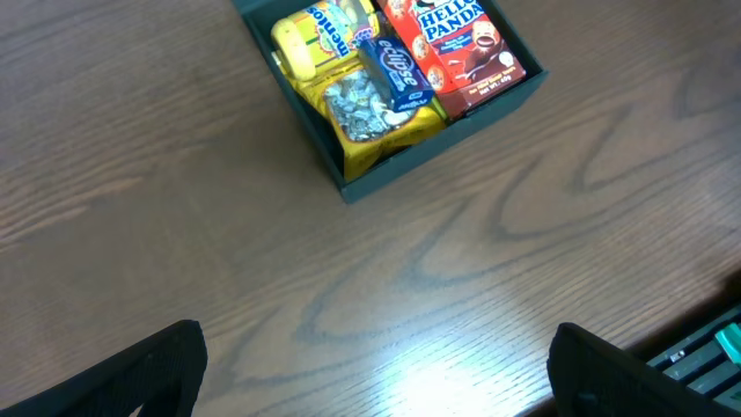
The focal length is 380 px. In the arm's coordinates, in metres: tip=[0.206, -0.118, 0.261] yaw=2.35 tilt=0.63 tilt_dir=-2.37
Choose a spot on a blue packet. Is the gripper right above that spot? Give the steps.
Blue packet: pixel (397, 75)
Where the gripper would land: (371, 294)
Error right in the picture ~ 0.022 m
Error up in the picture ~ 0.192 m
Picture right, in the arm's axes = (cos(yaw), sin(yaw)) = (cos(2.35), sin(2.35)) = (-0.703, 0.711)
Picture up, in the arm's axes = (-sin(yaw), cos(yaw)) = (-0.711, -0.703)
Move = error right * picture right + error up * picture up = 0.022 * (-0.703, 0.711) + 0.192 * (-0.711, -0.703) = (-0.152, -0.119) m
Goal = tip + move = (0.206, -0.118) + (-0.152, -0.119) = (0.054, -0.237) m
Length of the move = sqrt((-0.152)**2 + (-0.119)**2) = 0.193 m
Lined up (within 0.02 m)? 0.193 >= 0.02, so no
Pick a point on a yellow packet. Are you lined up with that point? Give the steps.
Yellow packet: pixel (376, 131)
Where the gripper would land: (371, 294)
Error right in the picture ~ 0.004 m
Error up in the picture ~ 0.148 m
Picture right, in the arm's axes = (cos(yaw), sin(yaw)) = (cos(2.35), sin(2.35)) = (-0.703, 0.711)
Picture up, in the arm's axes = (-sin(yaw), cos(yaw)) = (-0.711, -0.703)
Move = error right * picture right + error up * picture up = 0.004 * (-0.703, 0.711) + 0.148 * (-0.711, -0.703) = (-0.108, -0.101) m
Goal = tip + move = (0.206, -0.118) + (-0.108, -0.101) = (0.098, -0.219) m
Length of the move = sqrt((-0.108)**2 + (-0.101)**2) = 0.148 m
Lined up (within 0.02 m)? 0.148 >= 0.02, so no
